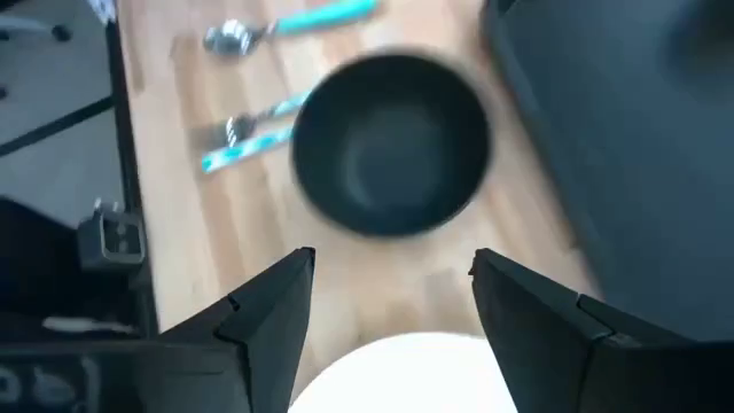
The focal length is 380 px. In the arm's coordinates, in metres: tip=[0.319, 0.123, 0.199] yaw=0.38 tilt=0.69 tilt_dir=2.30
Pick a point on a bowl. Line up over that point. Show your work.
Bowl: pixel (390, 145)
Where the gripper would land: (447, 296)
Gap right in the image ≈ -0.041 m
Gap up in the image ≈ 0.128 m
Image right, in the arm's axes = (cos(yaw), sin(yaw)) = (cos(0.38), sin(0.38)) = (0.929, 0.371)
Image up, in the arm's axes = (-sin(yaw), cos(yaw)) = (-0.371, 0.929)
Move = gap right × image right + gap up × image up = -0.041 × (0.929, 0.371) + 0.128 × (-0.371, 0.929) = (-0.086, 0.104) m
Target = tip + move = (0.319, 0.123) + (-0.086, 0.104) = (0.233, 0.227) m
Distance to move = √((-0.086)² + 0.104²) = 0.135 m
Lined up before the move (within 0.02 m)? 0.135 ≥ 0.02, so no
